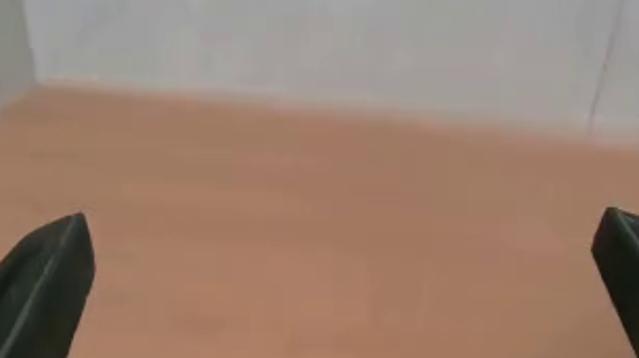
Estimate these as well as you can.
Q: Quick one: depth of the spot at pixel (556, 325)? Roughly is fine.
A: 54 centimeters.
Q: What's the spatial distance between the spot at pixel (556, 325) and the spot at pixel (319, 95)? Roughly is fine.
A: 52 centimeters.
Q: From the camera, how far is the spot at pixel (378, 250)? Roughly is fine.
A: 64 centimeters.
